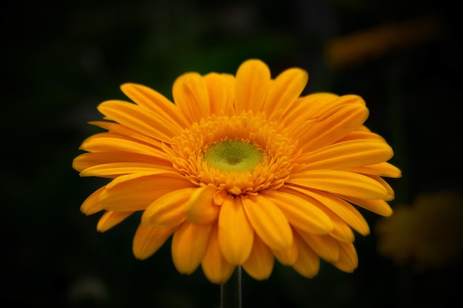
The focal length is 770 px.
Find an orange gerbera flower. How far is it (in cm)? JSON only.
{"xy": [240, 173], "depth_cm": 23.8}
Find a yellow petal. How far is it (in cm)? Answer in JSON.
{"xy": [339, 183], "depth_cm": 21.6}
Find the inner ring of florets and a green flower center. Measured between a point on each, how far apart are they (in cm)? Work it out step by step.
Inner ring of florets: pixel (234, 153), depth: about 25.7 cm
Green flower center: pixel (233, 156), depth: about 25.6 cm
Difference in the image plane: about 0.1 cm
Depth difference = 25.7 - 25.6 = 0.1 cm
Distance = sqrt(difference in the image plane^2 + depth difference^2) = sqrt(0.1^2 + 0.1^2) = 0.1 cm
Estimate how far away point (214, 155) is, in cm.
25.3
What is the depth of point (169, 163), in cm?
23.6
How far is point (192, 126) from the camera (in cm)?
24.9
